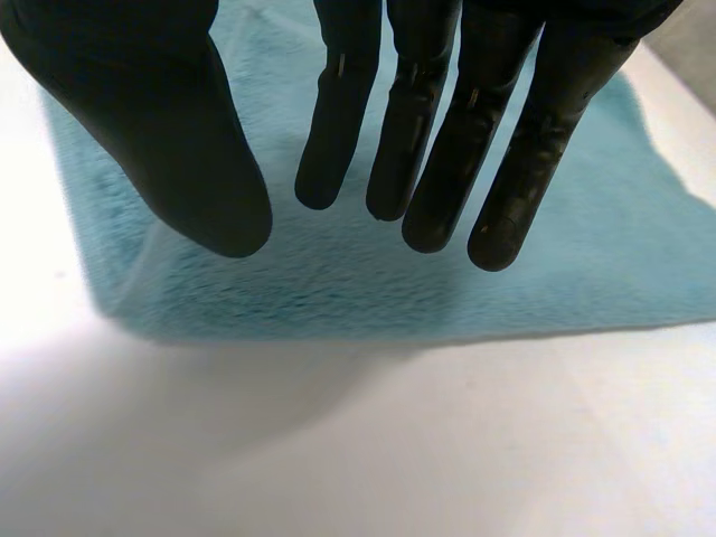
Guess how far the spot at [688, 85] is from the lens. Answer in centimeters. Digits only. 57.6
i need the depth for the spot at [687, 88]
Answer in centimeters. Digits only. 57.0
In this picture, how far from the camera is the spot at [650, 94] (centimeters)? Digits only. 50.3
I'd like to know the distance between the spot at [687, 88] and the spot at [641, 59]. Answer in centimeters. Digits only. 7.5
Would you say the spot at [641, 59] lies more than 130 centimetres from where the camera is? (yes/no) no
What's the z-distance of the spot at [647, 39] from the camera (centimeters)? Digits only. 60.6
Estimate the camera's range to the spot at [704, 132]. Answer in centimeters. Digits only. 51.1
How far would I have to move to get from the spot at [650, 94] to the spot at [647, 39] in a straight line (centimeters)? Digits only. 16.8
